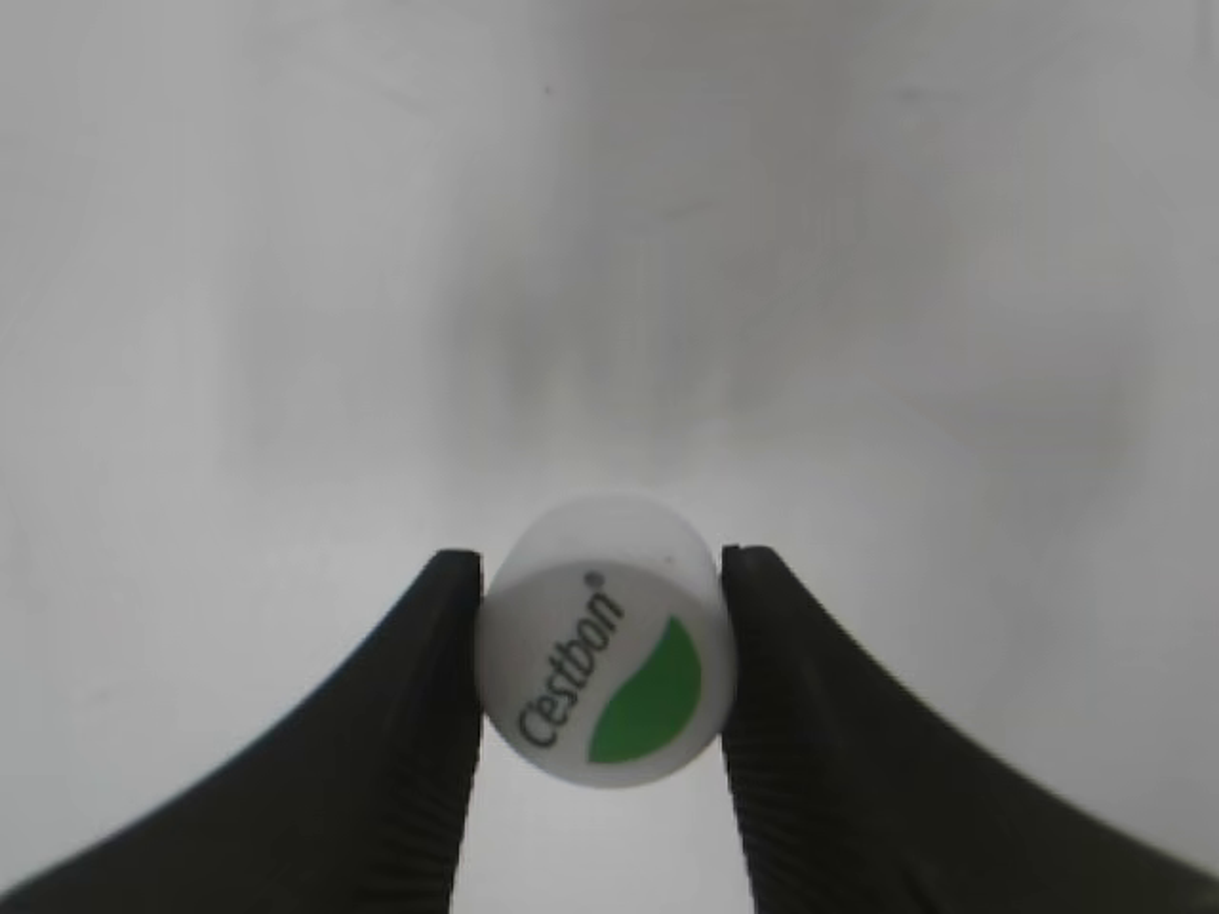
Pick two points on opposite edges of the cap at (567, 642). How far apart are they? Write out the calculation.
Real span ~ 2.8 cm
Opposite edges: (477, 642), (732, 642)
Span in pixels = 732 - 477 = 255 px
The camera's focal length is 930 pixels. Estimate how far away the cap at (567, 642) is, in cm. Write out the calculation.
Depth = focal length * real span / span in pixels = 930 * 2.8 / 255 = 10.2 cm
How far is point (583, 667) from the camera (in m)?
0.101
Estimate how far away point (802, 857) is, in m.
0.080
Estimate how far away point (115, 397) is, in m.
0.148
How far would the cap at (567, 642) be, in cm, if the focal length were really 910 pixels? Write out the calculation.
Depth = focal length * real span / span in pixels = 910 * 2.8 / 255 = 10.0 cm
